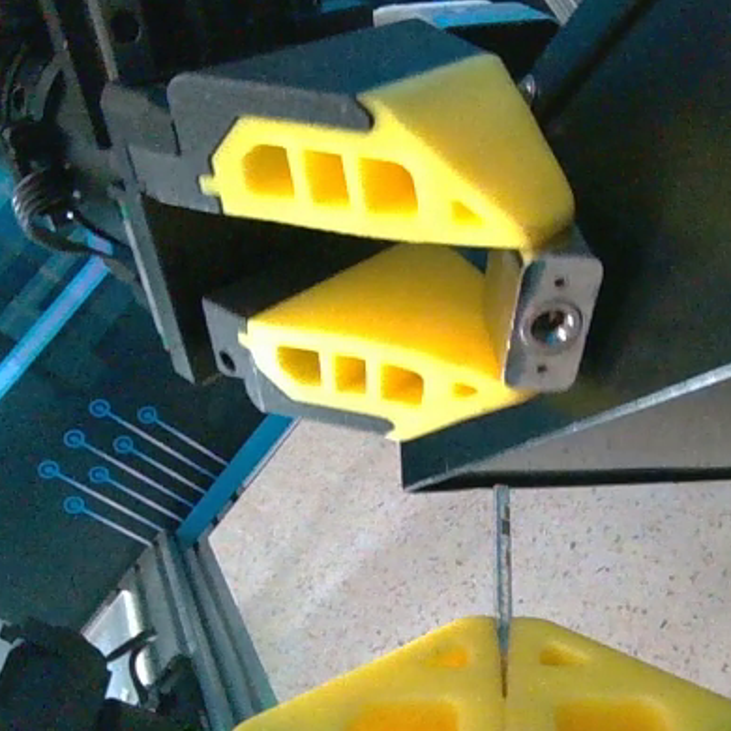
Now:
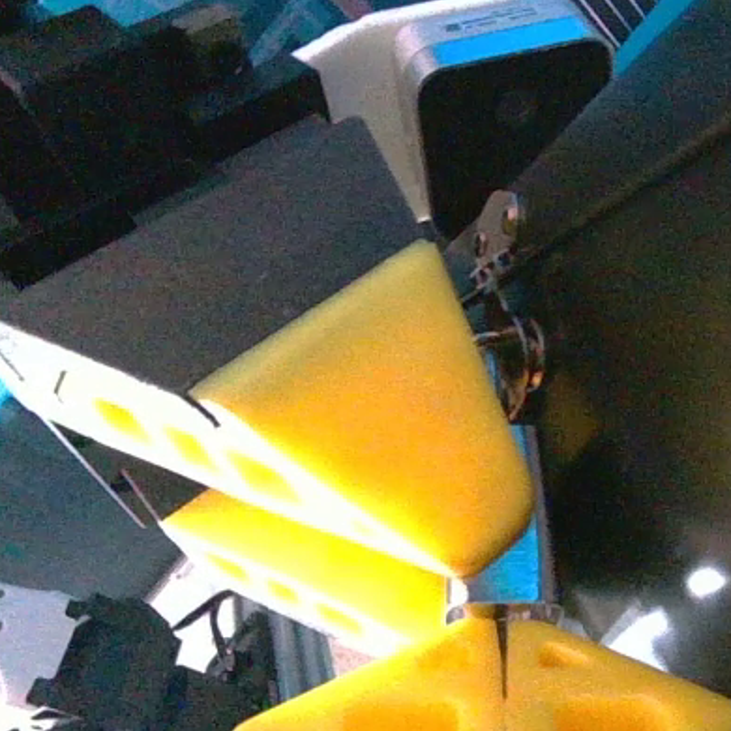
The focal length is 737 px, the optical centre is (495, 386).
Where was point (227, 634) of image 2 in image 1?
[146, 682]
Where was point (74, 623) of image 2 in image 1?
[8, 646]
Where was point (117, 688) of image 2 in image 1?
[52, 709]
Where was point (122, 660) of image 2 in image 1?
[56, 682]
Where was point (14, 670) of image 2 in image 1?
out of view
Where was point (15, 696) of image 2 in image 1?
out of view
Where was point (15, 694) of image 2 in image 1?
out of view
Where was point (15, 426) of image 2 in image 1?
out of view
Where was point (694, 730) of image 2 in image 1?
on the gripper
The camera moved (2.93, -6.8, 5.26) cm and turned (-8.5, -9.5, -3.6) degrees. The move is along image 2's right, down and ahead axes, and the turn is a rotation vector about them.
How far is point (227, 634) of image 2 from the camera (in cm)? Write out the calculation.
Same point in image 1: (146, 682)
Lens distortion: small
Without the rotation = (146, 682) rotated by (8.5, 9.5, 3.6) degrees = (285, 531)
Parallax in y = 531 - 634 = -103 px
Pixels from centre = 531 - 386 = 145 px
Depth = (focal length * move down - pixels from centre * move ahead) / parallax = (737 * (-6.8) - 145 * 5.26) / (-103) = (-5011.6 - 762.7) / (-103) = -5774.3 / (-103) = 56.1 cm
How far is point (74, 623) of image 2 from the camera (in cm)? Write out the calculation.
Same point in image 1: (8, 646)
Lens distortion: small
Without the rotation = (8, 646) rotated by (8.5, 9.5, 3.6) degrees = (171, 488)
Parallax in y = 488 - 623 = -135 px
Pixels from centre = 488 - 386 = 102 px
Depth = (focal length * move down - pixels from centre * move ahead) / parallax = (737 * (-6.8) - 102 * 5.26) / (-135) = (-5011.6 - 536.52) / (-135) = -5548.12 / (-135) = 41.1 cm
